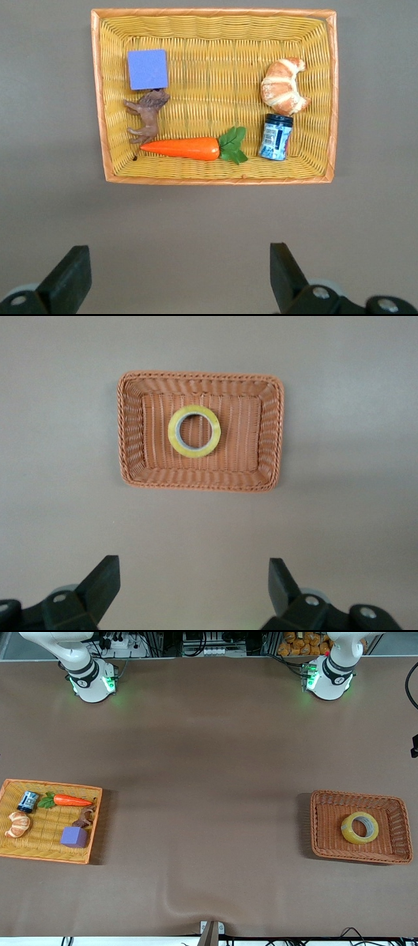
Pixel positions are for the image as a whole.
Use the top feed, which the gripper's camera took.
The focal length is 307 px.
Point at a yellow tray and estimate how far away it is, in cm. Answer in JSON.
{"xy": [215, 15], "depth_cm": 48.4}
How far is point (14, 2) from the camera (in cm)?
53.7
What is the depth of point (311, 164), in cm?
55.3
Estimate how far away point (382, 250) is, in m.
0.607
